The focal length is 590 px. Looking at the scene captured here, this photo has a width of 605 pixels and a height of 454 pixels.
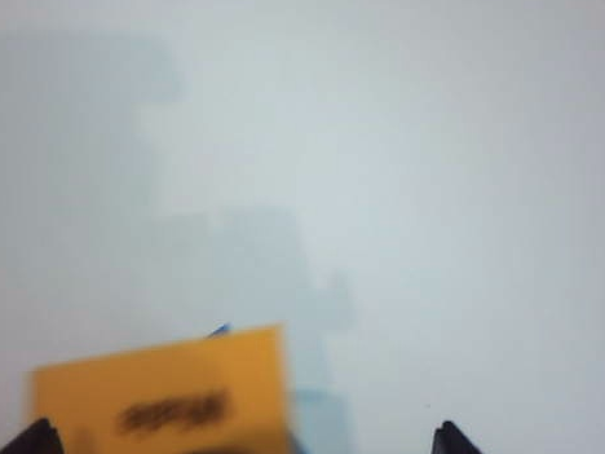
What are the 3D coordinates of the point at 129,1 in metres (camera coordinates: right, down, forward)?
(-0.080, -0.104, 0.270)

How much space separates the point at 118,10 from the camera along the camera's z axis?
0.27 metres

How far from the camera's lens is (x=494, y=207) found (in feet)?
0.83

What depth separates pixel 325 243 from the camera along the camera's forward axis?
0.24 metres

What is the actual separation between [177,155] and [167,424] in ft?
0.49

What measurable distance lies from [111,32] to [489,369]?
215 mm

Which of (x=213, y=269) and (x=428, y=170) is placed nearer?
(x=213, y=269)

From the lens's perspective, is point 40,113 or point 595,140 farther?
point 595,140

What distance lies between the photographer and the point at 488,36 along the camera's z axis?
0.28m

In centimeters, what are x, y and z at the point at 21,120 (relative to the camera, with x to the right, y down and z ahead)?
(-11.6, -4.4, 24.4)

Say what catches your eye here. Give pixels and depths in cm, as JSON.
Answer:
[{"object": "orange block", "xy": [173, 430], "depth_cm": 11.6}]

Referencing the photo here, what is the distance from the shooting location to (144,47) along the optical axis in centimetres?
26.3

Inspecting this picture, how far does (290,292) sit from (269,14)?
0.13 metres

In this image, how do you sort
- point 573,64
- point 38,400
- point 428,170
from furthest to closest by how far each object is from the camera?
1. point 573,64
2. point 428,170
3. point 38,400

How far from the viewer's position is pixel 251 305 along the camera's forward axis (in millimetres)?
227

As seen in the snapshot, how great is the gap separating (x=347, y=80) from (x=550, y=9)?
0.12m

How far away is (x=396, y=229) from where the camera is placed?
0.800 ft

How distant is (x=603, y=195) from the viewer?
26.0cm
